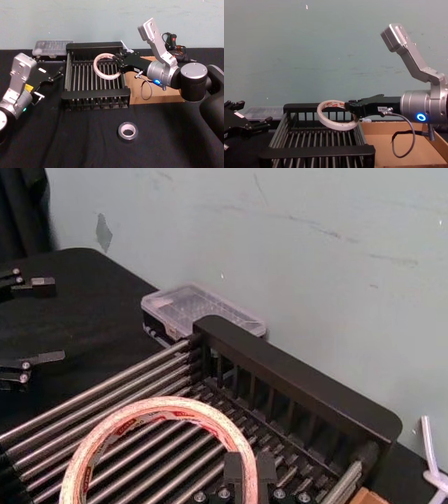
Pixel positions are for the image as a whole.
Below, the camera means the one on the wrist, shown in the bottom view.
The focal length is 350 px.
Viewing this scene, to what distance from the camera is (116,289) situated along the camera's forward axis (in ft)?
2.020

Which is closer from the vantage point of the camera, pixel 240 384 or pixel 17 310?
pixel 240 384

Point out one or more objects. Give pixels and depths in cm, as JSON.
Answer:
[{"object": "white tape", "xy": [155, 444], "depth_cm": 32.7}]

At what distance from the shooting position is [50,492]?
0.278 m

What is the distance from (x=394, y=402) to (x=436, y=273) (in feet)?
0.437

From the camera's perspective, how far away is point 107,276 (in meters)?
0.660

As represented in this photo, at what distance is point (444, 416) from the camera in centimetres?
30.6

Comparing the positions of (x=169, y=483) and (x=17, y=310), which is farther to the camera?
(x=17, y=310)

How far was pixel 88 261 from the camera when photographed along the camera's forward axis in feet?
2.359

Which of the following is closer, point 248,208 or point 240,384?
point 240,384

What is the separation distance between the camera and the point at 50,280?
1.033 ft

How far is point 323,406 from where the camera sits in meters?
0.271

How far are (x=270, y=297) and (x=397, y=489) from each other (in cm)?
24.0

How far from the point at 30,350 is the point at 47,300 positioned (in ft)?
0.464

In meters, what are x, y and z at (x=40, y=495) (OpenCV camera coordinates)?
(-0.144, 0.125, 0.275)

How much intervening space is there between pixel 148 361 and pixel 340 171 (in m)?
0.237

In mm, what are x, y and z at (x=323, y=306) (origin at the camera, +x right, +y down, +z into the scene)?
(104, -31, 367)

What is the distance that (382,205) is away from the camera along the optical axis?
0.286 meters
